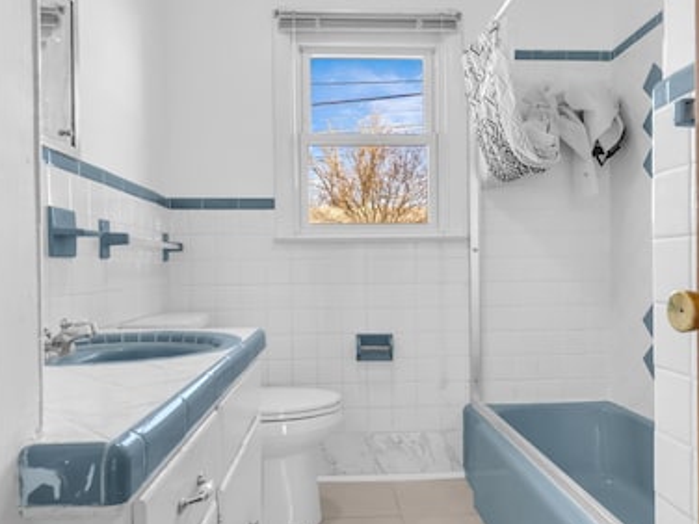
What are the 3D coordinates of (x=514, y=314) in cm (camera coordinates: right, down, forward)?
(78, 25, 275)

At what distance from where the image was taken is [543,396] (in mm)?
2745

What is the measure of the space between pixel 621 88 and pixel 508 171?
0.72 meters

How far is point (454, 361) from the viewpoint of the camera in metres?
2.76

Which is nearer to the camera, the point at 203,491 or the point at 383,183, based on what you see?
the point at 203,491

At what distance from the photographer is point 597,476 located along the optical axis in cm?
255

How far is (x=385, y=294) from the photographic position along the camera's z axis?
2.76 m

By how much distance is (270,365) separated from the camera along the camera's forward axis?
8.91ft

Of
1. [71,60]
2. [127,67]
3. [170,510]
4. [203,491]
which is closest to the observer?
[170,510]

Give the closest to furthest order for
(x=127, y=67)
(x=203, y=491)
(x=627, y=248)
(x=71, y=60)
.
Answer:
(x=203, y=491) → (x=71, y=60) → (x=127, y=67) → (x=627, y=248)

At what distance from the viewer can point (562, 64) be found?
2.79 m

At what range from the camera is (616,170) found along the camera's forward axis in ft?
8.86

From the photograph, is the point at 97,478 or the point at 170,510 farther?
the point at 170,510

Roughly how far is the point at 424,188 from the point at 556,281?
0.77 metres

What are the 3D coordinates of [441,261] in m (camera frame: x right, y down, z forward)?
(0.44, 0.00, 2.77)

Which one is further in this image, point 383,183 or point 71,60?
point 383,183

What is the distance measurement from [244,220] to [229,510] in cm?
177

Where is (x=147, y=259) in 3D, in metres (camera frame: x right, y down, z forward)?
(-0.81, -0.01, 2.38)

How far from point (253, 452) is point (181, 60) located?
1988 mm

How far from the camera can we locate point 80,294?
1713mm

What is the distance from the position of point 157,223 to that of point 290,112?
812 mm

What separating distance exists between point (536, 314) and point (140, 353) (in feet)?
6.29

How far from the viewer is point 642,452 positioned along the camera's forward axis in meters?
2.38
